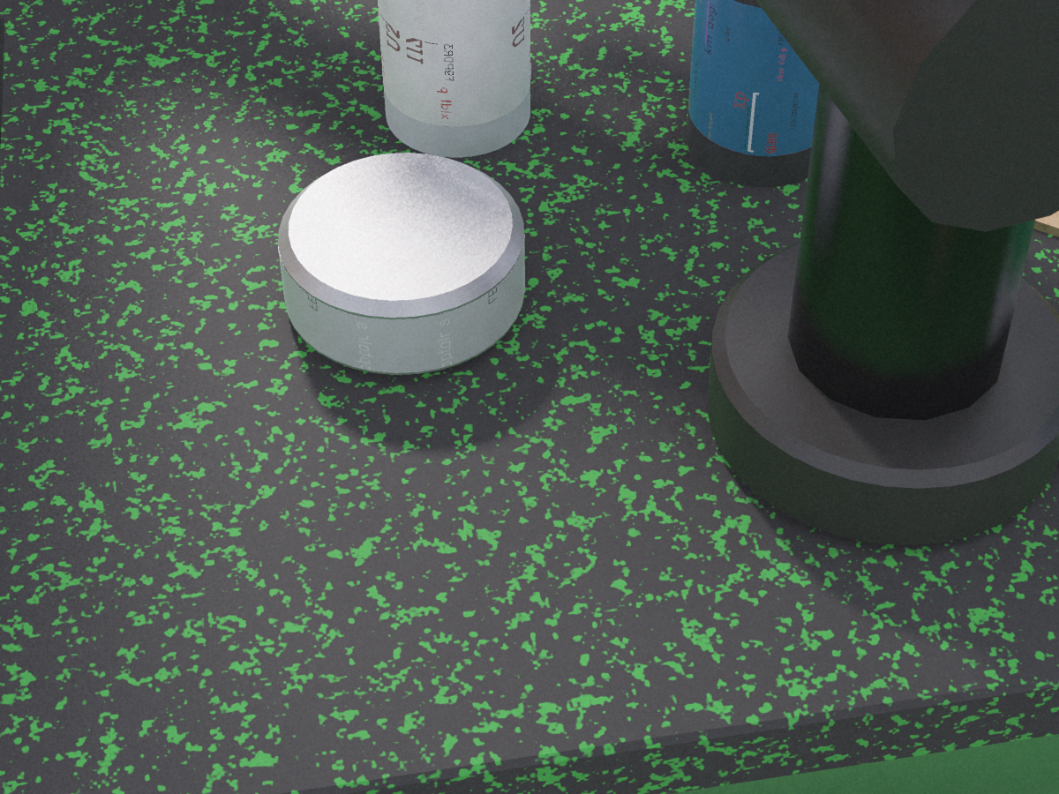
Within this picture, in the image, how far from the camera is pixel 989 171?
532mm

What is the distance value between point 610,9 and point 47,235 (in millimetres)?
255

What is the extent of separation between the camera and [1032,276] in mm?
721

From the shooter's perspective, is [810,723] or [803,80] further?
[803,80]

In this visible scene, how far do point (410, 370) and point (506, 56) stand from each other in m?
0.138

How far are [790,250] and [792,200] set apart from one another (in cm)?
7.7

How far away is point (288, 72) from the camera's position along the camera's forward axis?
0.807 m

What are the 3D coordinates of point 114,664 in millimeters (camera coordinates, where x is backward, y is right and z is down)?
(-603, -125, 81)

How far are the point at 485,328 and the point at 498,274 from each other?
20mm

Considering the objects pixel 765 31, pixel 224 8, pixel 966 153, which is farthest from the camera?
pixel 224 8

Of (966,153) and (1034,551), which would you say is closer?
(966,153)

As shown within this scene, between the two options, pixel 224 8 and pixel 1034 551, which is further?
pixel 224 8

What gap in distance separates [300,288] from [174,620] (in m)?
0.125

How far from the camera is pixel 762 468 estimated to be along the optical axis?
0.634m

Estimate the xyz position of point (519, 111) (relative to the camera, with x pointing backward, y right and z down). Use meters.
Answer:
(-0.771, -0.004, -0.110)

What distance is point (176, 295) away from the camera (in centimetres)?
71.6

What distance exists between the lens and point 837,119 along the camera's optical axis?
0.565 meters

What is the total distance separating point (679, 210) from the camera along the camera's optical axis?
29.43 inches

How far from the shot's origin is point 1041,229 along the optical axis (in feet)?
2.421

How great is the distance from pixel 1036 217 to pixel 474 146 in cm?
27.2

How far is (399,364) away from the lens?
2.227 ft

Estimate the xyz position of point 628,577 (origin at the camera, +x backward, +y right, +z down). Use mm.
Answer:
(-626, 31, 56)

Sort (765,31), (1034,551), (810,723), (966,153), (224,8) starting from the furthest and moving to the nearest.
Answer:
1. (224,8)
2. (765,31)
3. (1034,551)
4. (810,723)
5. (966,153)
